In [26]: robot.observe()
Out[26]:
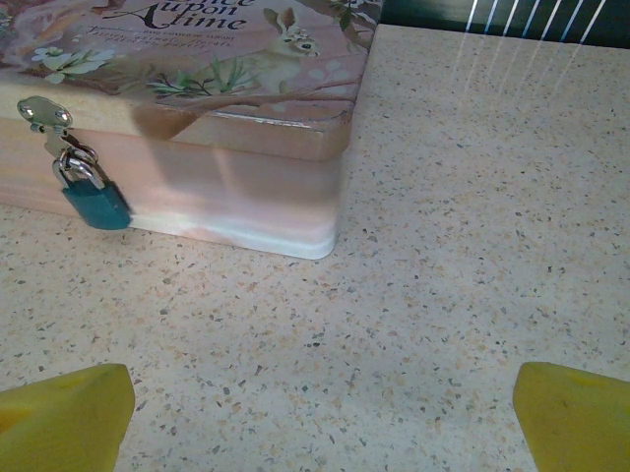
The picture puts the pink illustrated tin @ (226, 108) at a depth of 14.2 cm.
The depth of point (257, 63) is 16.3 cm.
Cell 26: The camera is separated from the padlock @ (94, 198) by 18.2 cm.
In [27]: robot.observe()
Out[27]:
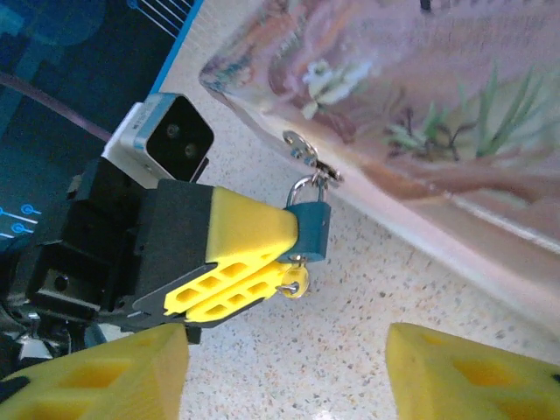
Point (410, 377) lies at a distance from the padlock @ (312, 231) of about 7.4 cm.
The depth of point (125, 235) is 16.0 cm.
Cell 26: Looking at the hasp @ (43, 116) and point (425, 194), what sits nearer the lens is the hasp @ (43, 116).
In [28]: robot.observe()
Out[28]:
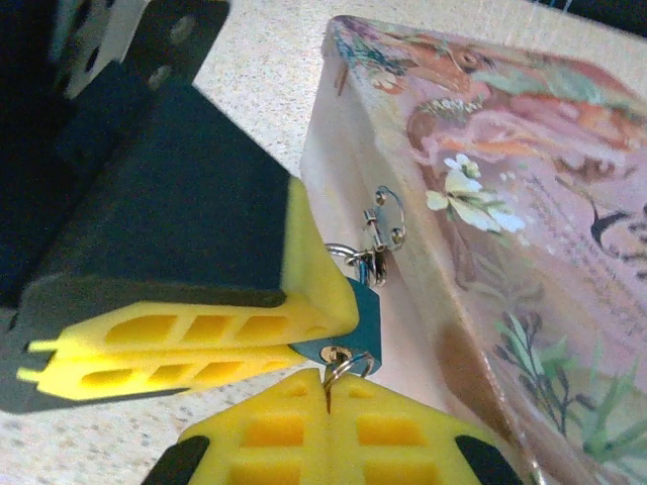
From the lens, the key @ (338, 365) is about 9.5 cm away.
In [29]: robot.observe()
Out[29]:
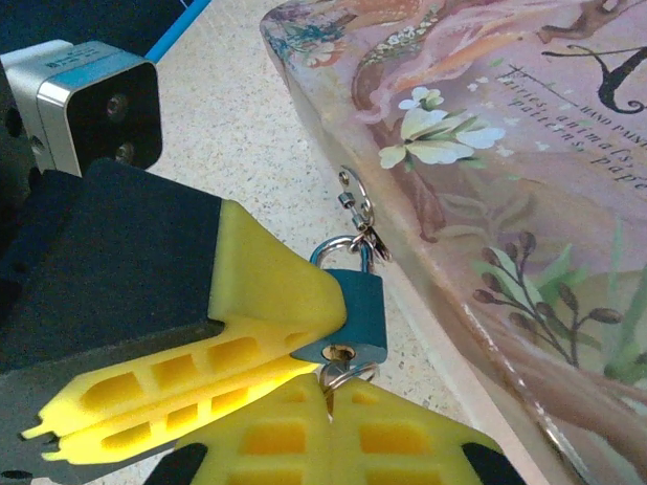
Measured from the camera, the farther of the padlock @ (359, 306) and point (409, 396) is point (409, 396).
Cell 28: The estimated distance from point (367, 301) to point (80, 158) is 7.6 cm.
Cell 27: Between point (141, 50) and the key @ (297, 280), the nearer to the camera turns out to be the key @ (297, 280).
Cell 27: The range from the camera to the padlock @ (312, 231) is 14.3 cm.
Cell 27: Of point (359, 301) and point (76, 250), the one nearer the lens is point (76, 250).
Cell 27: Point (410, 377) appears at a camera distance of 7.7 cm.
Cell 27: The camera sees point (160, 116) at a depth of 18.6 cm.
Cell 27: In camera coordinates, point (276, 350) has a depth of 24.2 cm.
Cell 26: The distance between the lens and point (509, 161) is 25.8 cm.
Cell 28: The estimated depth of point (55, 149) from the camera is 6.1 cm.
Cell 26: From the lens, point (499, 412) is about 15.8 cm away.
